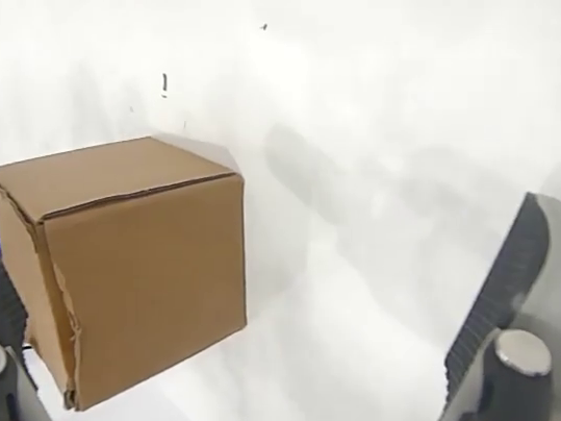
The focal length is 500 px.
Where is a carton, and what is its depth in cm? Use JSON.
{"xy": [132, 271], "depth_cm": 18.5}
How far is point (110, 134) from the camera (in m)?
0.299
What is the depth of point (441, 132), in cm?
13.4
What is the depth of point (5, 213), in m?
0.188
